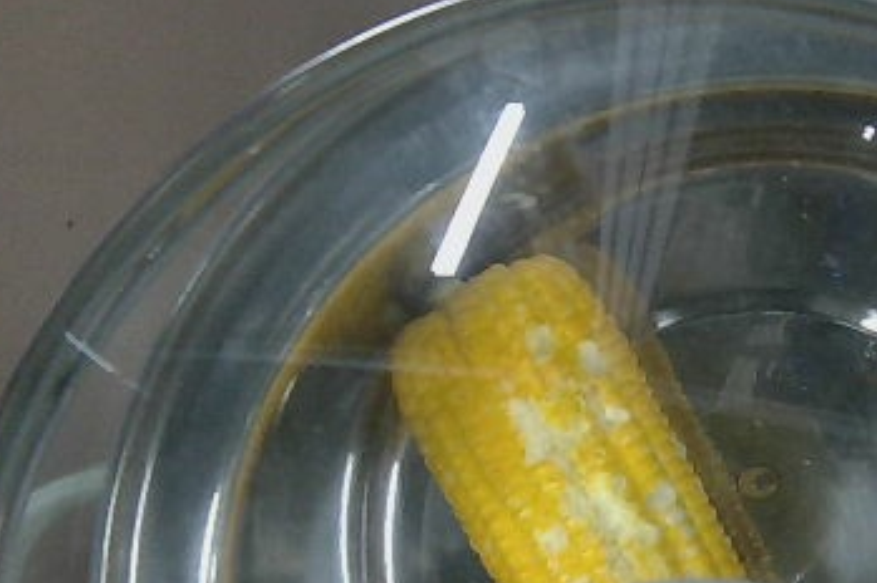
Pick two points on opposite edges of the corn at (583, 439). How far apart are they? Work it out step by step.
Real size ≈ 4.8 cm
Edges: (453, 508), (655, 402)
Size in the image = √((655 − 453)² + (508 − 402)²) = 228 px
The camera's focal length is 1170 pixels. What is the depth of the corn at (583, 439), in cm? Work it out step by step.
Distance from the camera = focal length × real size / size in the image = 1170 × 4.8 / 228 = 24.6 cm
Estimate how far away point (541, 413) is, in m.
0.237
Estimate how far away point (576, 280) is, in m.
0.249
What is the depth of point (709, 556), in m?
0.245
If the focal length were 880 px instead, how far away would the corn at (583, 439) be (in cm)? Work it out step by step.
Distance from the camera = focal length × real size / size in the image = 880 × 4.8 / 228 = 18.5 cm
